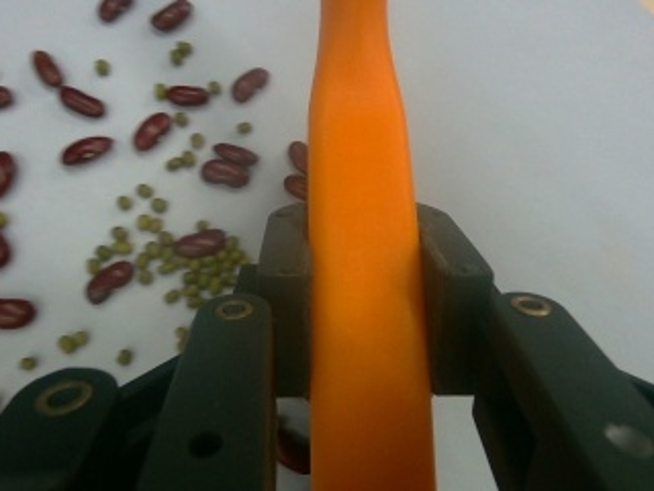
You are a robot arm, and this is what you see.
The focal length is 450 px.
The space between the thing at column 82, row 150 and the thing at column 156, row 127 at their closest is 8 millimeters.
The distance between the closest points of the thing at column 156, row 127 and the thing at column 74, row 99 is 13 millimeters.
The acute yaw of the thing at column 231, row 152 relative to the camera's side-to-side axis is 16°.
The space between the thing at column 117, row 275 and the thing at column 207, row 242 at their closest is 13 millimeters.
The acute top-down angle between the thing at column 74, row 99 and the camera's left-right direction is 22°.
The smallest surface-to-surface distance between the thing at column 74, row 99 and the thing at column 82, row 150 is 9 millimeters.
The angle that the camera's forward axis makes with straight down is 21°.
